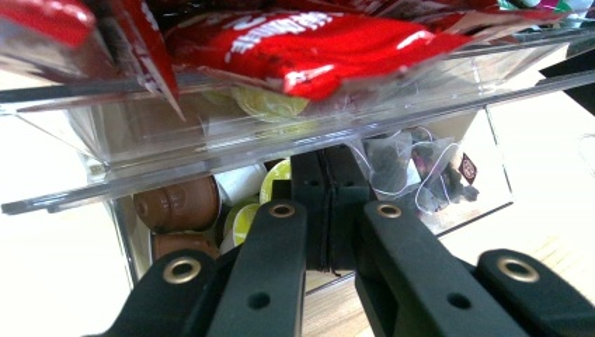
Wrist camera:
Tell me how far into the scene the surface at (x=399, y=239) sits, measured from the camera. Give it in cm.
6.8
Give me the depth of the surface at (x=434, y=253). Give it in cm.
6.3
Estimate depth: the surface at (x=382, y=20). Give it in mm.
44
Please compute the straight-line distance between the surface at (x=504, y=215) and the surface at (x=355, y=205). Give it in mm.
311
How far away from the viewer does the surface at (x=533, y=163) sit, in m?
0.374
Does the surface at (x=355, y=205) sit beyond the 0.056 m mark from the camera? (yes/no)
yes
